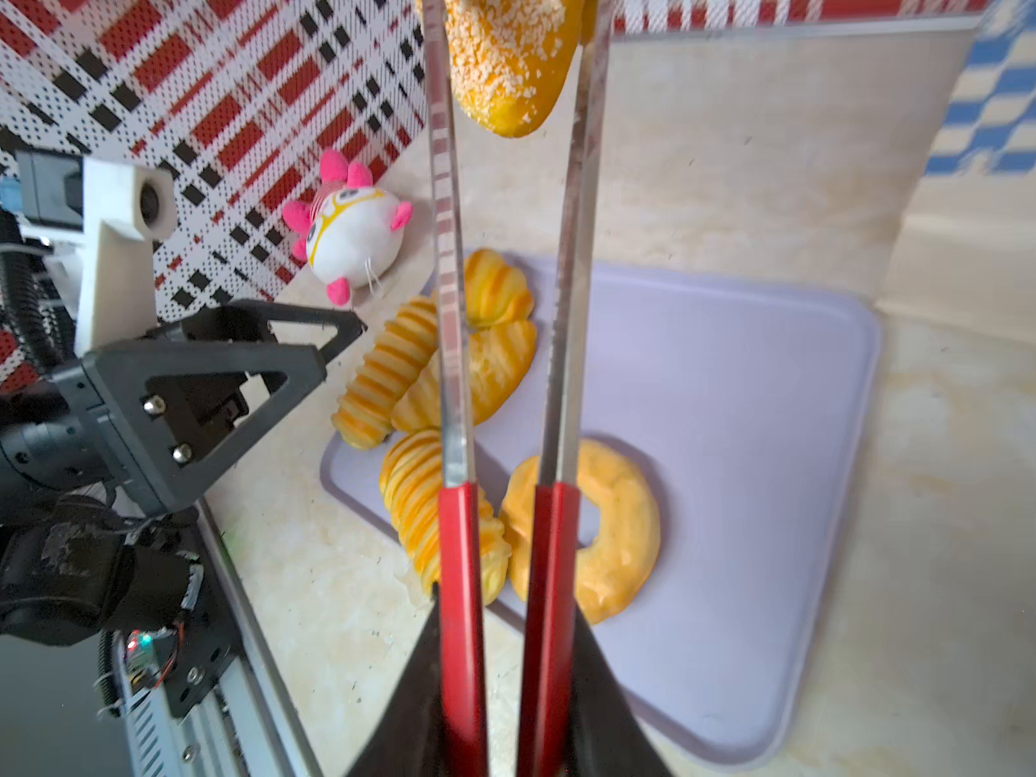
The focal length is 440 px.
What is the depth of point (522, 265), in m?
0.43
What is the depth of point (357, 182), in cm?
51.7
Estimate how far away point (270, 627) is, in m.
0.36
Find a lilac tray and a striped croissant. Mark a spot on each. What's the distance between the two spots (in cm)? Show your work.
Lilac tray: pixel (730, 370), depth ≈ 29.6 cm
Striped croissant: pixel (402, 349), depth ≈ 39.2 cm
Difference in the image plane ≈ 24.6 cm
Depth difference = 39.2 − 29.6 = 9.6 cm
Straight-line distance = √(difference in the image plane² + depth difference²) = √(24.6² + 9.6²) = 26.4 cm
